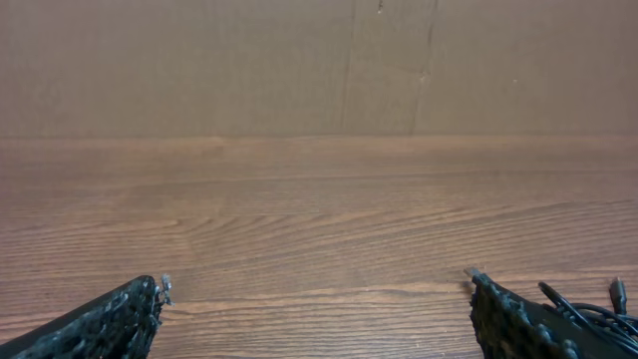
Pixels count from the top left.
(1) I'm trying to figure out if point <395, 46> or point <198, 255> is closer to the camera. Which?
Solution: Point <198, 255>
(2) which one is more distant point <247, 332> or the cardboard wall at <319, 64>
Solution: The cardboard wall at <319, 64>
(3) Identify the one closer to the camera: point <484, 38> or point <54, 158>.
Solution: Point <54, 158>
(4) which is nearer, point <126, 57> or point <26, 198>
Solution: Point <26, 198>
